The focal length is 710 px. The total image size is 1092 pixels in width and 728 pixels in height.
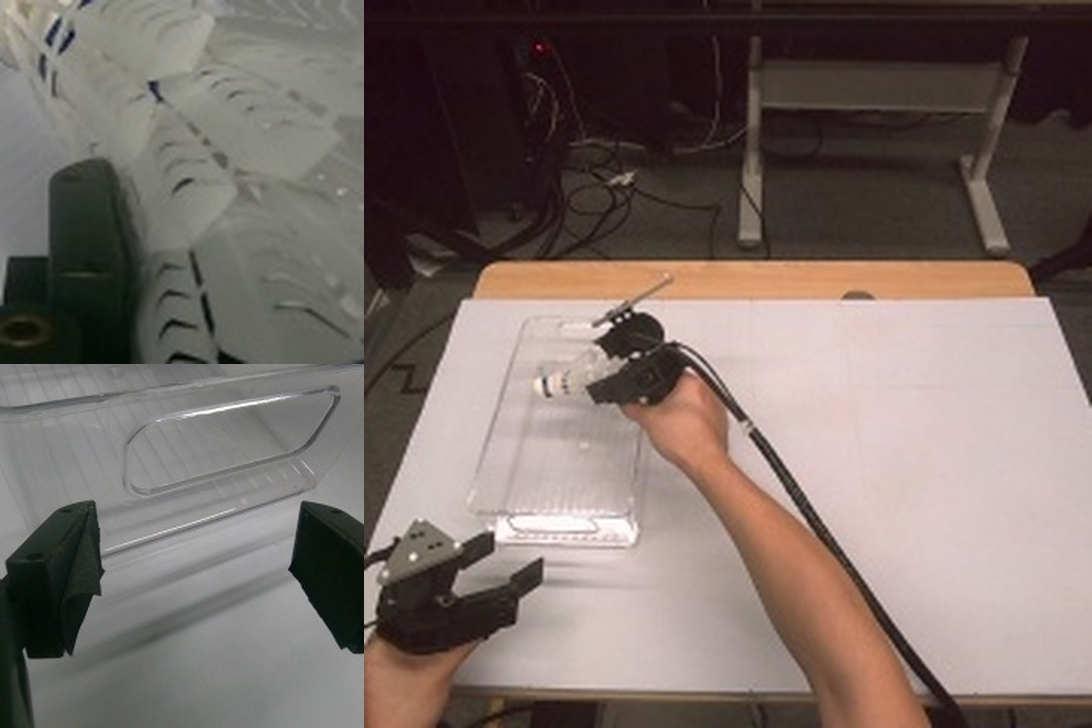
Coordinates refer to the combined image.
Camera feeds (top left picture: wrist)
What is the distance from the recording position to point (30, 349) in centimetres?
6.7

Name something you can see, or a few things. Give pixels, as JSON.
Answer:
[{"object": "white shuttlecock", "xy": [193, 92]}]

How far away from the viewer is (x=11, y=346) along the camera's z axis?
0.221 feet

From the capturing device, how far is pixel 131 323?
8.1 cm

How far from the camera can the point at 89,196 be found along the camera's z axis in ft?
0.308

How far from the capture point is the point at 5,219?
180mm

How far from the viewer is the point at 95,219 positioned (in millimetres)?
89

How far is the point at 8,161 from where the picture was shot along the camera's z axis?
18.7 centimetres

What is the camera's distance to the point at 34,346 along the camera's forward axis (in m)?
0.068
